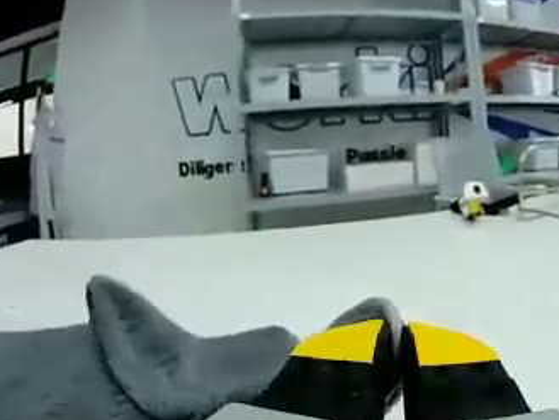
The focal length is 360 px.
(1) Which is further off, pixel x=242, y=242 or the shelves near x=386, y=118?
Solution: The shelves near x=386, y=118
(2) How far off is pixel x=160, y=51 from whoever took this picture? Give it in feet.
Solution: 8.4 ft
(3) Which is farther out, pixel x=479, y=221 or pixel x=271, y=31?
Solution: Pixel x=271, y=31
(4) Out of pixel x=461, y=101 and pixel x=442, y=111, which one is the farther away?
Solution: Pixel x=442, y=111
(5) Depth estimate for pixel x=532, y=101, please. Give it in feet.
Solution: 6.5 ft
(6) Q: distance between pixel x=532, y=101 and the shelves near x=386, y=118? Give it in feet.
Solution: 3.7 ft
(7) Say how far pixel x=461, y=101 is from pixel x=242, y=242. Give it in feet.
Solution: 5.9 ft
